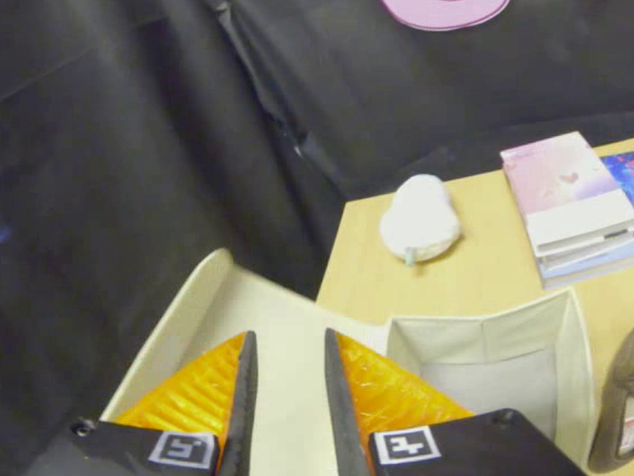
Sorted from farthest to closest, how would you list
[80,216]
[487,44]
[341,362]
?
[487,44], [80,216], [341,362]

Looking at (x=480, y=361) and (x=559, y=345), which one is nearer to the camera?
(x=559, y=345)

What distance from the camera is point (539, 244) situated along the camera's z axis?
1.368 ft

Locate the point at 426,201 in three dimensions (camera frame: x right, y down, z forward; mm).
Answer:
(181, -66, 583)

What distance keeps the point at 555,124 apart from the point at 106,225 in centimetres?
95.1

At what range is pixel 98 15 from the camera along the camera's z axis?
37.8 centimetres

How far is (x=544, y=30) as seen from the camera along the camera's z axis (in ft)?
1.770

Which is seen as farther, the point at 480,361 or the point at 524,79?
the point at 524,79

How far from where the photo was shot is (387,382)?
0.105 meters

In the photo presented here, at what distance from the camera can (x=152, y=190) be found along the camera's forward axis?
19.04 inches

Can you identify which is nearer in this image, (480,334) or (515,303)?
(480,334)

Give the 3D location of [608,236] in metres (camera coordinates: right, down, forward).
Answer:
(0.404, 0.014, 0.386)

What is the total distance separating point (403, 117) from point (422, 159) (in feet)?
0.461

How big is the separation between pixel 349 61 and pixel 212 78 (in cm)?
30.5

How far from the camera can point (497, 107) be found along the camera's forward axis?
0.725 meters

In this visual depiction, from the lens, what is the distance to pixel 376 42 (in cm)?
66.9

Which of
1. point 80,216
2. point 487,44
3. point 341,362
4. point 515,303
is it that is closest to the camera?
point 341,362

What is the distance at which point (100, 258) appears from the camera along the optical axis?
416 mm

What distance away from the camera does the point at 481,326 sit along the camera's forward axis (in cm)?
34.2

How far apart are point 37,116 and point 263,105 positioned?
1.714 feet

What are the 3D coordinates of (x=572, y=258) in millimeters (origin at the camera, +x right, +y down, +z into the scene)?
(357, 44, 422)

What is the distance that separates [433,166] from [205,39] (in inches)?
24.67

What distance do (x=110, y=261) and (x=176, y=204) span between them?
0.477 ft
